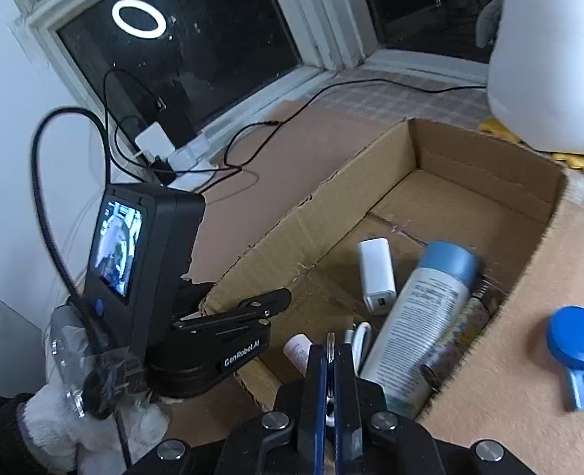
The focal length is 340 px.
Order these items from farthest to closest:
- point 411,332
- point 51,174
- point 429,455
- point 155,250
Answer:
1. point 51,174
2. point 411,332
3. point 155,250
4. point 429,455

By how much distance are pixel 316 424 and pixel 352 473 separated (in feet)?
0.055

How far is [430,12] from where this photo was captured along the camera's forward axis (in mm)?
419

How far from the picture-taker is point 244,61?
0.552 metres

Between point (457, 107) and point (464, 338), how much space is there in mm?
341

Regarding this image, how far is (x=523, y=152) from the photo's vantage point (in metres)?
0.213

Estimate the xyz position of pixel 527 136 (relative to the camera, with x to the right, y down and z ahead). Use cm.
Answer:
(24.6, -11.5, 28.2)

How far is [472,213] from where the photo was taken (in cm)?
26.4

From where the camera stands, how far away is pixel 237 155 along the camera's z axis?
50.0cm

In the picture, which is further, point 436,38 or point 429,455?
point 436,38

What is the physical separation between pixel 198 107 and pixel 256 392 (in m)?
0.508

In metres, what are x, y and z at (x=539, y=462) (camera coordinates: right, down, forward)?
(0.150, 0.137, 0.128)

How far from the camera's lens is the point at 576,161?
0.250 metres

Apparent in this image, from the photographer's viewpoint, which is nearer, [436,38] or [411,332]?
[411,332]

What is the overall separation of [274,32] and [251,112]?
173 millimetres

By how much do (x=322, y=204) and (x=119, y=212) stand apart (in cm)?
16.4

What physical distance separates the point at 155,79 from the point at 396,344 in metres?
0.517

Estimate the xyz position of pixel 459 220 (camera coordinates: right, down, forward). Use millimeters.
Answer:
(145, -17, 265)

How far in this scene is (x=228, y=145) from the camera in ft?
1.717

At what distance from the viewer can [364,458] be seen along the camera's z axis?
0.063m

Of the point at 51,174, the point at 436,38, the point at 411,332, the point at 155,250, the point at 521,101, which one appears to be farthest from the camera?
the point at 436,38

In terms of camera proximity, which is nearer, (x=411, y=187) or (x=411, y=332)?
(x=411, y=332)

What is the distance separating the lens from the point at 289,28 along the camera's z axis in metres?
0.560
